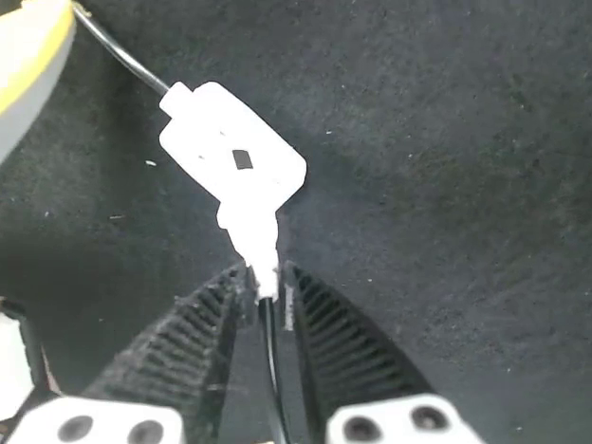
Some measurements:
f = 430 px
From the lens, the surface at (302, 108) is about 159 millimeters away.
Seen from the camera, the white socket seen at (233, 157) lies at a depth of 155 millimeters.
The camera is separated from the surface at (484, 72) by 151 millimeters.
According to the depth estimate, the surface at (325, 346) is 95 millimeters from the camera.
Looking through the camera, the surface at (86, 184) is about 176 millimeters away.
